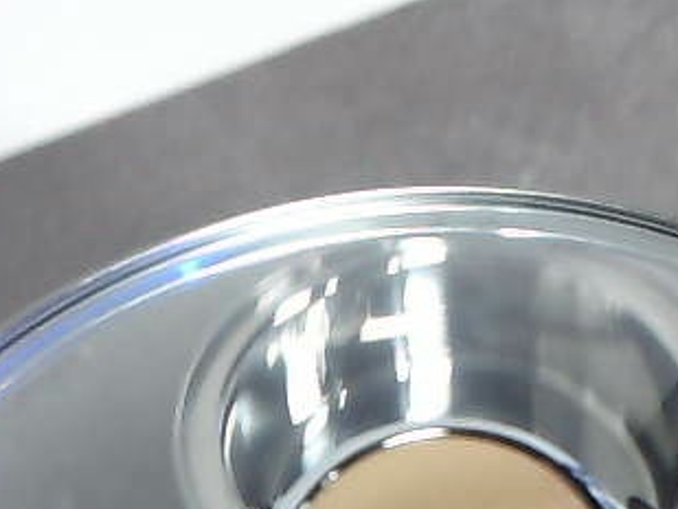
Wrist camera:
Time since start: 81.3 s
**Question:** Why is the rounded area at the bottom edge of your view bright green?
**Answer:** It isn't green; it is tan.

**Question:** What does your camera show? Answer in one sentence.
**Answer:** It shows a close-up of a shiny, round-rimmed object, with a reflective inner wall around a tan area, on a dark grey surface.

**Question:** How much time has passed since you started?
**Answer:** 81.3 seconds have passed since the start.

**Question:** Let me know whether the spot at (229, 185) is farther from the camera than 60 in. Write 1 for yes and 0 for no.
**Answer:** 0

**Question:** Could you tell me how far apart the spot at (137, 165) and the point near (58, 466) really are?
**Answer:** About 25.0 in

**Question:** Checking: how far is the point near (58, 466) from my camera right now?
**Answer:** About 7.5 in

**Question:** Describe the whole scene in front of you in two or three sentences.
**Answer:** A glossy, clear or silvery object with a wide curved rim fills the lower part of the view, with bright reflections on its inner wall and a tan rounded area at the bottom edge. Behind it is a dark grey surface, and a white area fills the upper left corner.

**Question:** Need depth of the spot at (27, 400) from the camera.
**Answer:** About 7.3 in

